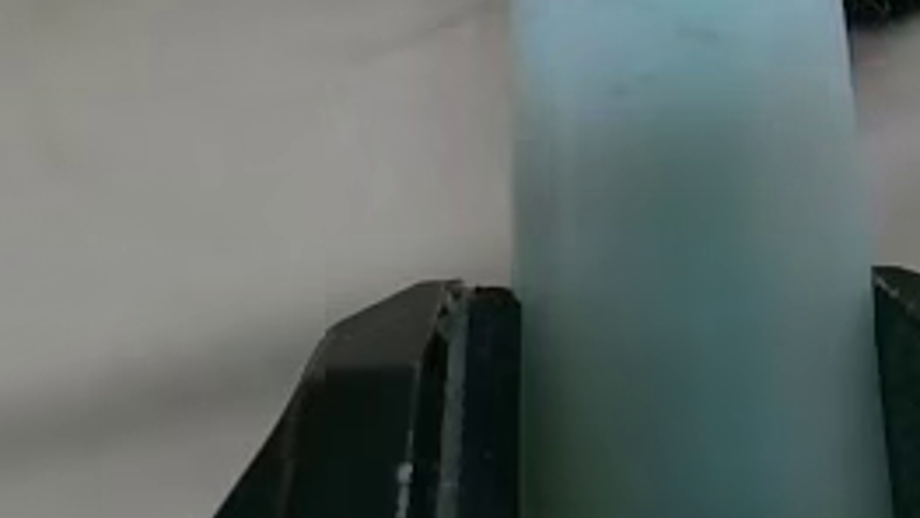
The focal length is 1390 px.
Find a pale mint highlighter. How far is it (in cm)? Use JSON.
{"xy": [708, 495], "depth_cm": 8.5}
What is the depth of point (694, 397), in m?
0.087
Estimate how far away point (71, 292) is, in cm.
17.8
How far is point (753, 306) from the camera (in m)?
0.090
